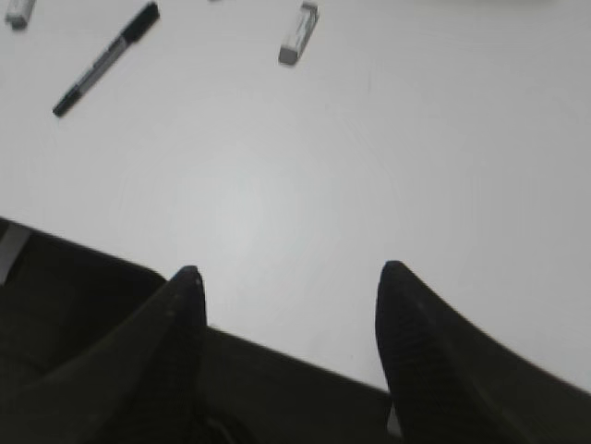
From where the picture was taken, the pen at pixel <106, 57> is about 41.1 centimeters away.
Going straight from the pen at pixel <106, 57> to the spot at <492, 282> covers 37.4 centimeters.
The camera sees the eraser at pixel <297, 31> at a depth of 41.2 centimeters.
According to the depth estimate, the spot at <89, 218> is 36.0 centimeters from the camera.
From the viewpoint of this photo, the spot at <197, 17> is 43.5 centimeters away.
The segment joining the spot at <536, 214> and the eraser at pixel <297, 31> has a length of 25.3 centimeters.
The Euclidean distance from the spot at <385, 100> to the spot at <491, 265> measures 16.2 centimeters.
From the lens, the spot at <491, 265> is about 33.7 centimeters away.
